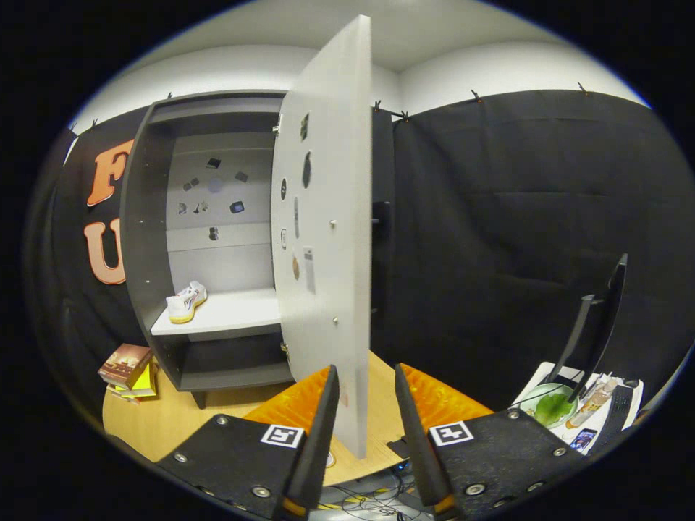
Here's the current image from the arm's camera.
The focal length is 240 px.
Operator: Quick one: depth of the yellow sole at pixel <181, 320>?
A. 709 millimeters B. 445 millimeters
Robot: B
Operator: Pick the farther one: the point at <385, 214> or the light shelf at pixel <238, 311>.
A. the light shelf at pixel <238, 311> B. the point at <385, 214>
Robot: B
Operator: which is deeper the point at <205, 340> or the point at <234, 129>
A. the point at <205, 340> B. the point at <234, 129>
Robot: A
